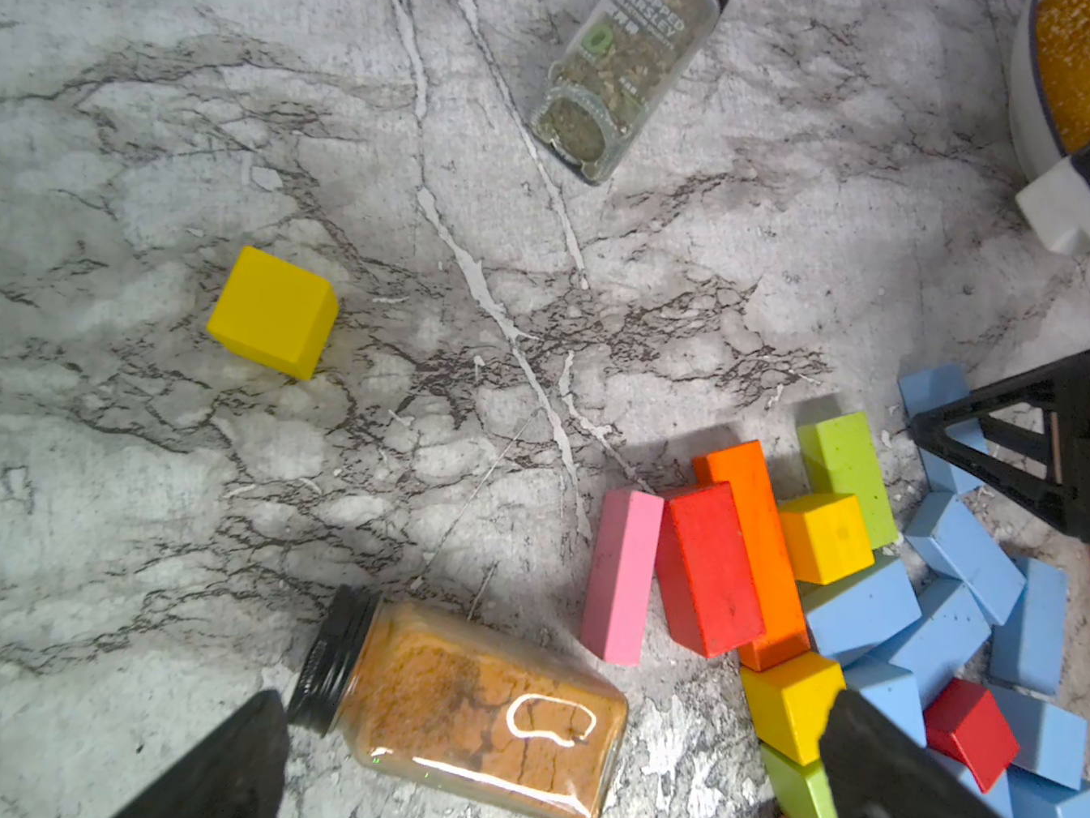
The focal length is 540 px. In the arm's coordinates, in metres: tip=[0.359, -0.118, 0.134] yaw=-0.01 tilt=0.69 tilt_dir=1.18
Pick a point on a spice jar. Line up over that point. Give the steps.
Spice jar: pixel (455, 708)
Spot straight below the gripper: (462, 614)
Gap right in the picture ≈ -0.004 m
Gap up in the picture ≈ -0.023 m
Picture right, in the arm's axes = (cos(yaw), sin(yaw)) = (cos(-0.01), sin(-0.01)) = (1.000, -0.010)
Picture up, in the arm's axes = (-sin(yaw), cos(yaw)) = (0.010, 1.000)
Move = gap right * picture right + gap up * picture up = -0.004 * (1.000, -0.010) + (-0.023) * (0.010, 1.000) = (-0.004, -0.023) m
Target = tip + move = (0.359, -0.118) + (-0.004, -0.023) = (0.355, -0.141) m
Length of the move = sqrt((-0.004)^2 + (-0.023)^2) = 0.023 m
Lined up before the move (within 0.02 m)? 0.023 >= 0.02, so no
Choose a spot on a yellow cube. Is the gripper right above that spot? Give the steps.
Yellow cube: pixel (277, 306)
Spot straight below the gripper: (462, 614)
Gap right in the picture ≈ -0.064 m
Gap up in the picture ≈ 0.094 m
Picture right, in the arm's axes = (cos(yaw), sin(yaw)) = (cos(-0.01), sin(-0.01)) = (1.000, -0.010)
Picture up, in the arm's axes = (-sin(yaw), cos(yaw)) = (0.010, 1.000)
Move = gap right * picture right + gap up * picture up = -0.064 * (1.000, -0.010) + 0.094 * (0.010, 1.000) = (-0.063, 0.095) m
Target = tip + move = (0.359, -0.118) + (-0.063, 0.095) = (0.296, -0.023) m
Length of the move = sqrt((-0.063)^2 + 0.095^2) = 0.114 m
Lined up (within 0.02 m)? 0.114 >= 0.02, so no
